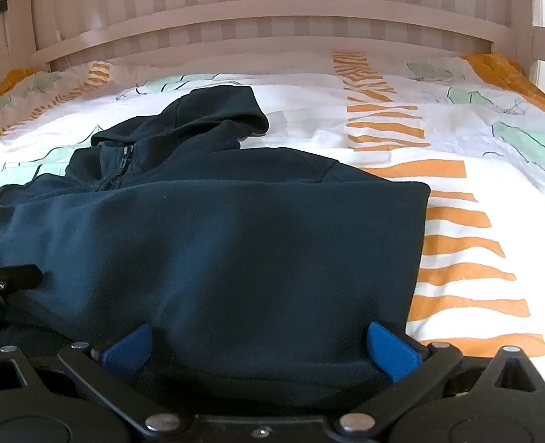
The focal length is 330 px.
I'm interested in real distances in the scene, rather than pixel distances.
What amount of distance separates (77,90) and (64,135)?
0.58 m

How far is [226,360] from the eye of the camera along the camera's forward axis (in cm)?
12.1

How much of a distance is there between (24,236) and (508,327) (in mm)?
317

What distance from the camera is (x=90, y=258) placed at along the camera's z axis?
150mm

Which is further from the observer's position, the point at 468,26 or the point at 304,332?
the point at 468,26

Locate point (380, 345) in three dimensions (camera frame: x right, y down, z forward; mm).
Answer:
(39, 44, 108)

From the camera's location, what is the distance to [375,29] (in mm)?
915

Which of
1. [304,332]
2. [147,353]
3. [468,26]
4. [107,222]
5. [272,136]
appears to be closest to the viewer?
[147,353]

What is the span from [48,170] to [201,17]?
88.2 centimetres

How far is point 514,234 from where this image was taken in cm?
18.5

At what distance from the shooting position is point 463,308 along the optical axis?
140 millimetres

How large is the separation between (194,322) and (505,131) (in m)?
0.47

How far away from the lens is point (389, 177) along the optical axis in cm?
26.3

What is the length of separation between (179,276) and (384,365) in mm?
102

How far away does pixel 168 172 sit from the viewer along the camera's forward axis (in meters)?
0.27

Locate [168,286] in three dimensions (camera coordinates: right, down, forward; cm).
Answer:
(-5.0, 3.1, 15.2)

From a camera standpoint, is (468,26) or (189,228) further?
(468,26)

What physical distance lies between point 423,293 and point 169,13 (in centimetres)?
118.9

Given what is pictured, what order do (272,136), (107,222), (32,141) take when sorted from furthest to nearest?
(32,141) → (272,136) → (107,222)

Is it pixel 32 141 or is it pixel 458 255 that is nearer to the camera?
pixel 458 255

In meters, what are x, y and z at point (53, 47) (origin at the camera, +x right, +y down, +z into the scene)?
(-0.906, -0.761, 1.019)

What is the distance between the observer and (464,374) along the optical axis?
7.2 centimetres

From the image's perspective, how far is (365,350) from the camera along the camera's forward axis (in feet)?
0.39
